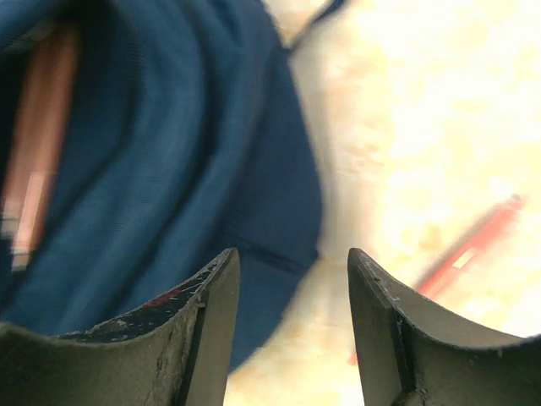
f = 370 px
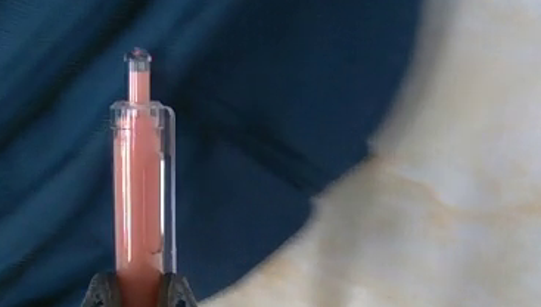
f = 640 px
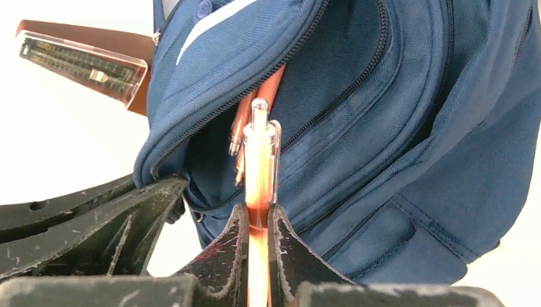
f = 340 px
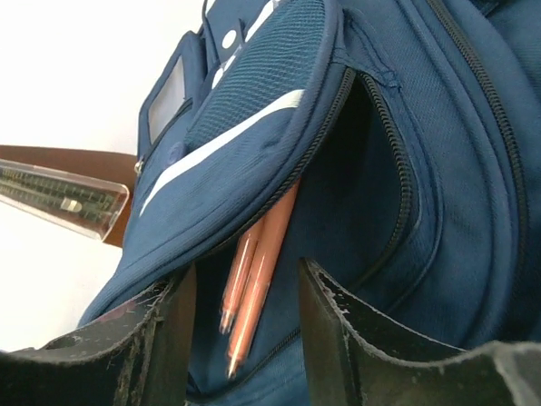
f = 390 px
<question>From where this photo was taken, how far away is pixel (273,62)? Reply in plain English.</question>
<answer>15.5 cm from the camera.</answer>
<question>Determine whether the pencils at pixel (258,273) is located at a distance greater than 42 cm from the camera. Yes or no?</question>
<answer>No</answer>
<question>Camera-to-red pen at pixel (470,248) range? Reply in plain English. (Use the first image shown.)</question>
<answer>The camera is 21.8 cm from the red pen at pixel (470,248).</answer>
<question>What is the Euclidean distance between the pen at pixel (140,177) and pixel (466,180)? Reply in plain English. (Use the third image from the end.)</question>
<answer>About 12.3 cm.</answer>
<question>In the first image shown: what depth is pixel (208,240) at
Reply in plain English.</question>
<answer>Its depth is about 18.7 cm.</answer>
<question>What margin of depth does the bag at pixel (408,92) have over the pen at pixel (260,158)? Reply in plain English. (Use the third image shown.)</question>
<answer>Something like 6.2 cm.</answer>
